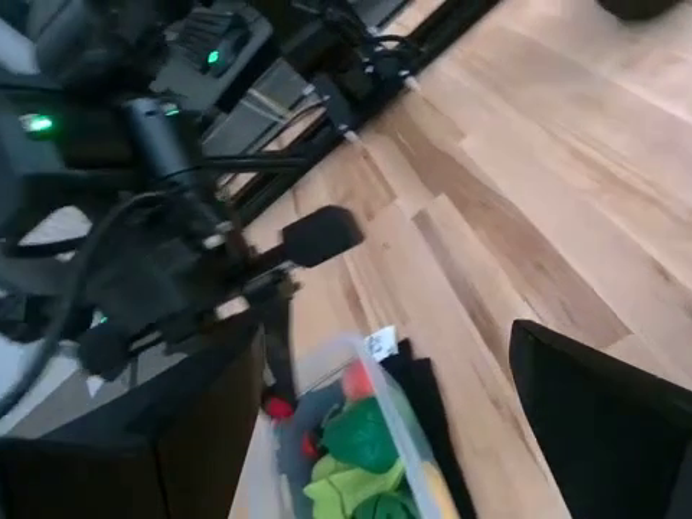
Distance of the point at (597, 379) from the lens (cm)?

around 7 cm

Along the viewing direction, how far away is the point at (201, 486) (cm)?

around 7 cm

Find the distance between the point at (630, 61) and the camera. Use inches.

around 16 in

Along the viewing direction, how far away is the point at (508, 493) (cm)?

around 30 cm

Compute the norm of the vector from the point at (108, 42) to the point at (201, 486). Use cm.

around 21 cm

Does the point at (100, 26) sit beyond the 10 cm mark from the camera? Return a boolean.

true

